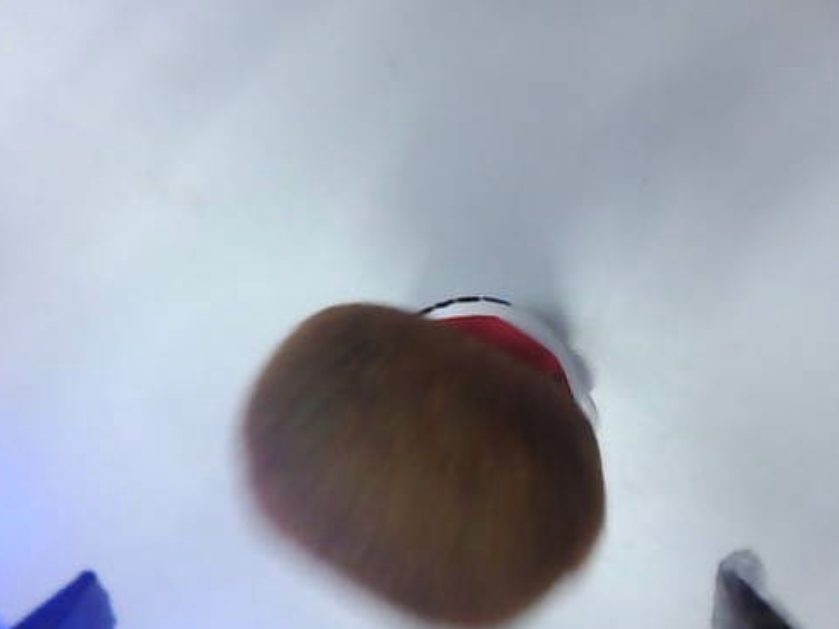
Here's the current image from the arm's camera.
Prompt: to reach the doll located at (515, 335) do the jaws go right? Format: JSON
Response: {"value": true}

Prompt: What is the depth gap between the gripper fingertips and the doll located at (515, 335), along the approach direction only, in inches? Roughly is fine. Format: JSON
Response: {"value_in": 4}

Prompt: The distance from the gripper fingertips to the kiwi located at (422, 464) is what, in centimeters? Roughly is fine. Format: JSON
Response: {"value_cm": 4}

